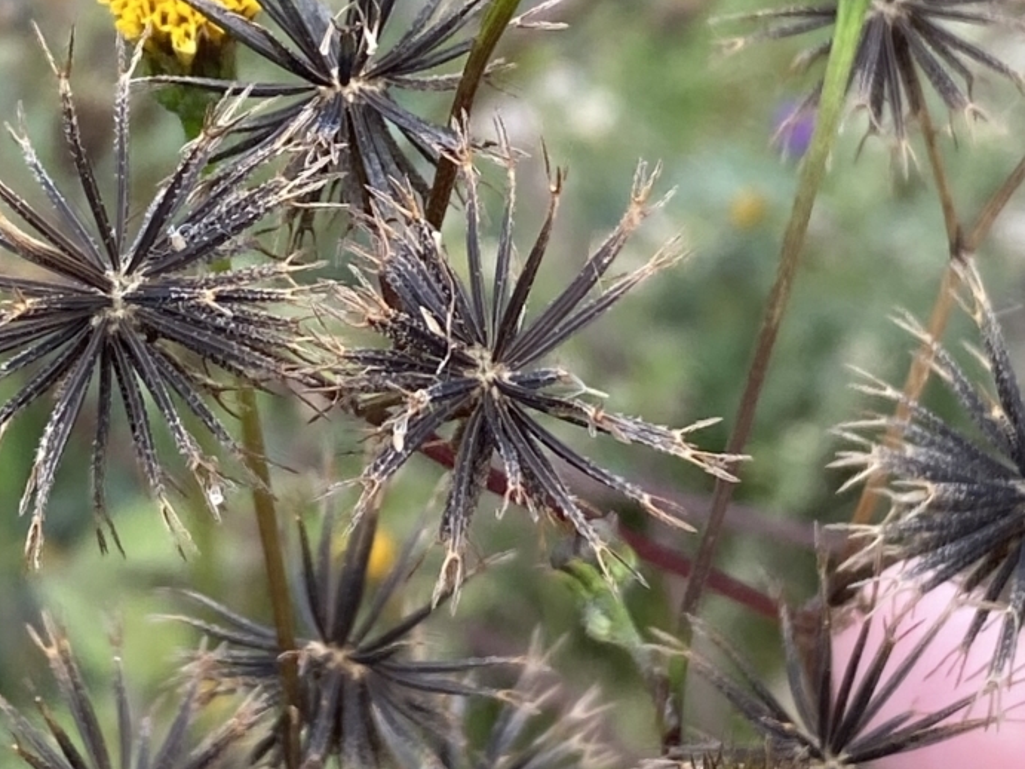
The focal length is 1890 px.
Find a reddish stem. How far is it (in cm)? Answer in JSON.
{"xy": [631, 539], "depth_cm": 8.9}
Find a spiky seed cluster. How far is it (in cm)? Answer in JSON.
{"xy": [493, 365], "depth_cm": 7.8}
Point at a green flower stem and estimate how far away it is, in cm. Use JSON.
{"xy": [788, 266], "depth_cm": 8.4}
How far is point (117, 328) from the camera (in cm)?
7.7
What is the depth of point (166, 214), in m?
0.079
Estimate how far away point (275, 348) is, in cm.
7.8
